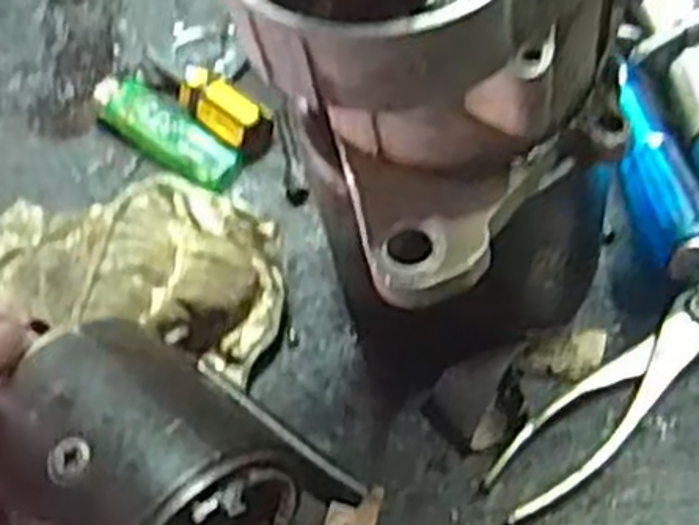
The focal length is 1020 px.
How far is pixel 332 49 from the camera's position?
9.22 inches

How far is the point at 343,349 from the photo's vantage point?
42.2 cm

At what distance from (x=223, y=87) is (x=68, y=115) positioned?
87mm

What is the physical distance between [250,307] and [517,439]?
0.121 metres

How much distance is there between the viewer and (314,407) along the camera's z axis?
1.342 feet

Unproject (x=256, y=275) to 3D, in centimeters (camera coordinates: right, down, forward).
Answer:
(-3.8, 0.6, 42.5)

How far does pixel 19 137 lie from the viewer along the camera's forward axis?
50.2 cm

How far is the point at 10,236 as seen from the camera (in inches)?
18.21

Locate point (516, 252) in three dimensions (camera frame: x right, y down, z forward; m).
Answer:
(0.064, -0.004, 0.385)

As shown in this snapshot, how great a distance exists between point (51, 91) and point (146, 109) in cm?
6.3

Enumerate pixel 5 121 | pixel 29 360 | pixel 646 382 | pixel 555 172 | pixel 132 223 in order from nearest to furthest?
pixel 555 172, pixel 29 360, pixel 646 382, pixel 132 223, pixel 5 121

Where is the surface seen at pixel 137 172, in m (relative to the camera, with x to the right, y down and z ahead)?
(-0.096, -0.041, 0.479)

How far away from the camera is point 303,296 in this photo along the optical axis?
1.429 feet

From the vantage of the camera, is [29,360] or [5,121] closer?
[29,360]

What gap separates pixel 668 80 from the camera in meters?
0.435

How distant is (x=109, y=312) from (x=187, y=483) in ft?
0.335

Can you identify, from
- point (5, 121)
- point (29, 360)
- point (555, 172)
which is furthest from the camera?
point (5, 121)

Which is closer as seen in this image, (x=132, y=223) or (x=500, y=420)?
(x=500, y=420)

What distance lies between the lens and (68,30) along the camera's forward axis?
0.531 meters

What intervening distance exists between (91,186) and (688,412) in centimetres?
28.2

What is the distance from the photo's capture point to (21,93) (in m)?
0.517

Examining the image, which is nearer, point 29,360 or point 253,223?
point 29,360

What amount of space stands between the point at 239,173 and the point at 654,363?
0.202 m
